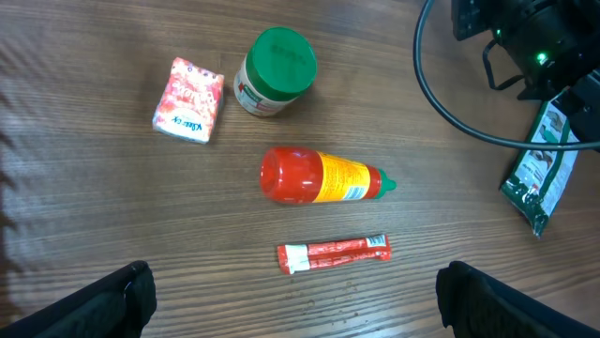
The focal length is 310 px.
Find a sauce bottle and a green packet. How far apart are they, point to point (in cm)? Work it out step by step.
Sauce bottle: at (307, 176), depth: about 30.7 cm
Green packet: at (532, 188), depth: about 52.5 cm
Difference across the image: about 39.9 cm
Depth difference = 52.5 - 30.7 = 21.8 cm
Distance = sqrt(difference across the image^2 + depth difference^2) = sqrt(39.9^2 + 21.8^2) = 45.5 cm
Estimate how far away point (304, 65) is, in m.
0.294
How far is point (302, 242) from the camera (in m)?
0.361
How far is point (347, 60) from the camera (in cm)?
42.1
